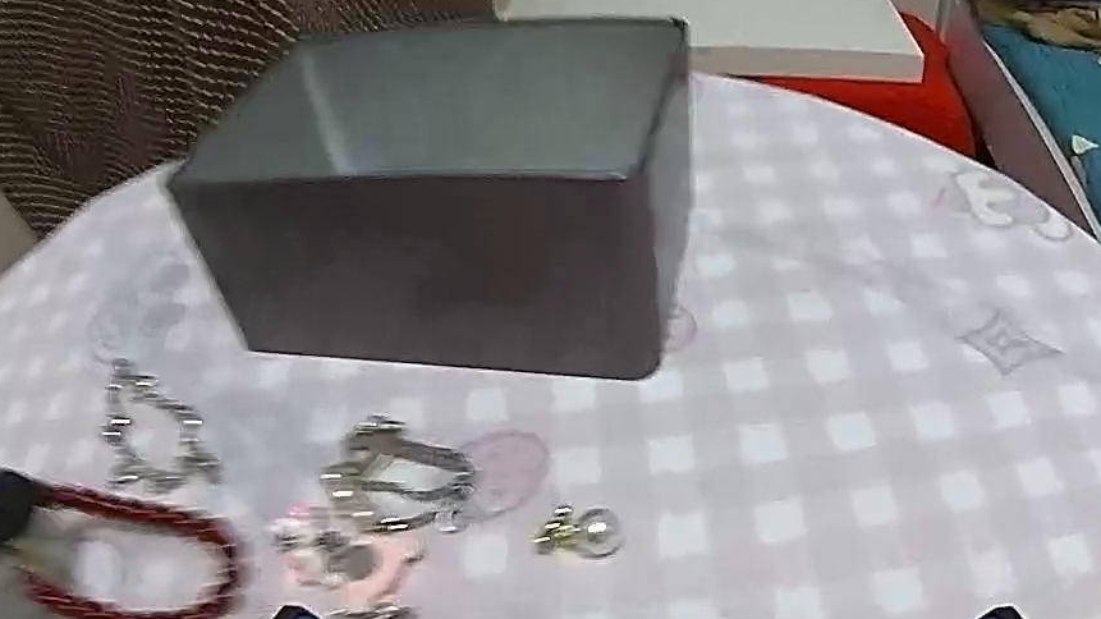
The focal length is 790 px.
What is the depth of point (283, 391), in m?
0.227
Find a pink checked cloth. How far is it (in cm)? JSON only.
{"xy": [904, 458], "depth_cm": 19.9}
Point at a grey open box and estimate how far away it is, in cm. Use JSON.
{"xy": [457, 202], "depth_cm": 18.0}
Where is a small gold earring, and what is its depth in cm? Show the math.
Pixel: (578, 535)
Opposite edges: (539, 526), (621, 537)
Size in pixels = √((621 - 539)² + (537 - 526)²) = 83 px
Physical size ≈ 2.1 cm
Depth = focal length × physical size / size in pixels = 790 × 2.1 / 83 = 20.0 cm
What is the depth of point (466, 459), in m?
0.206
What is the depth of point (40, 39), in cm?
54.7
